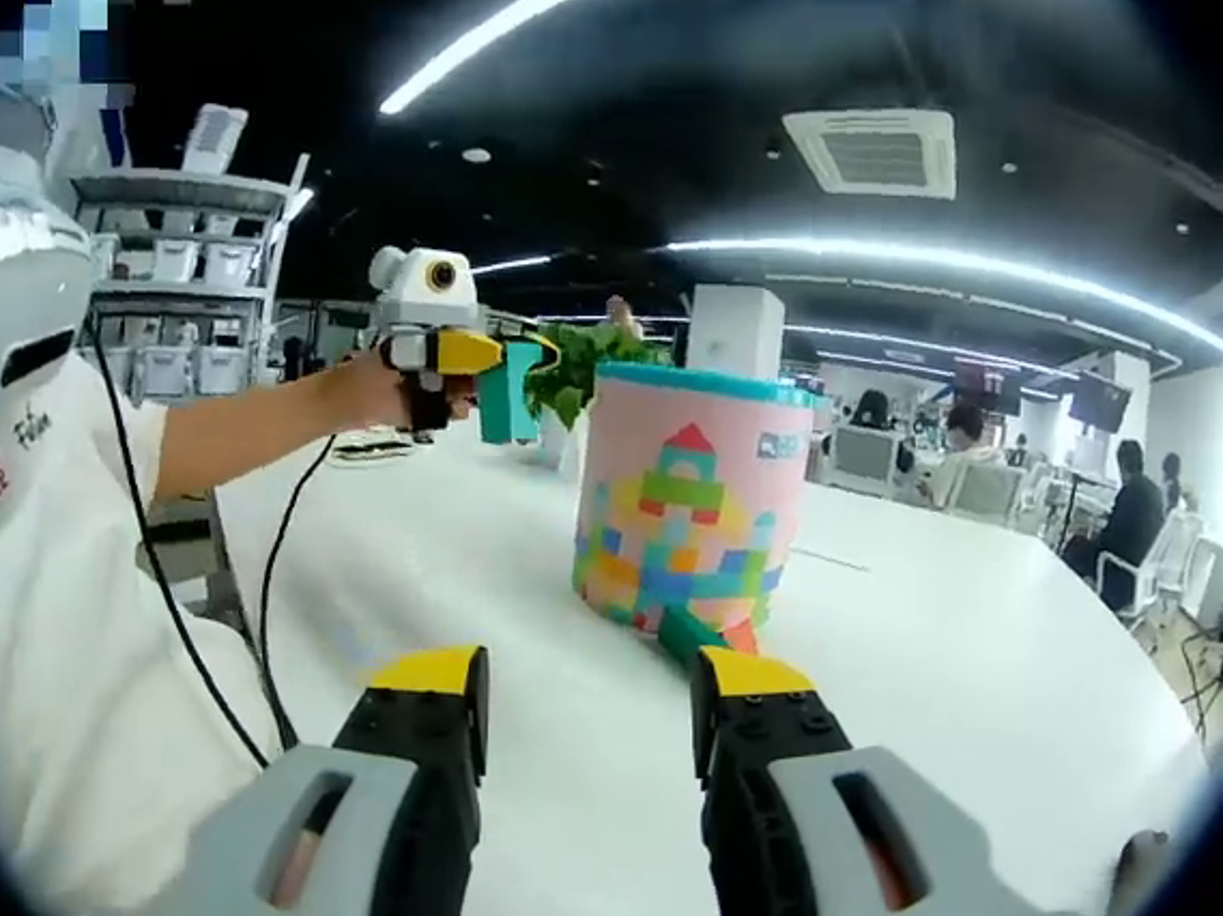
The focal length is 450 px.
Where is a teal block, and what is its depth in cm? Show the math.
Pixel: (506, 422)
Endpoints: (510, 342), (510, 441)
Size in pixels = 441 - 342 = 99 px
True size ~ 5.7 cm
Distance = focal length * true size / size in pixels = 450 * 5.7 / 99 = 25.9 cm
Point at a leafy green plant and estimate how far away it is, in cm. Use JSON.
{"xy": [564, 390], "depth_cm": 78.6}
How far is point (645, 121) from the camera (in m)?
2.29
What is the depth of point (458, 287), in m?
0.35
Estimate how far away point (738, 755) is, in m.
0.06
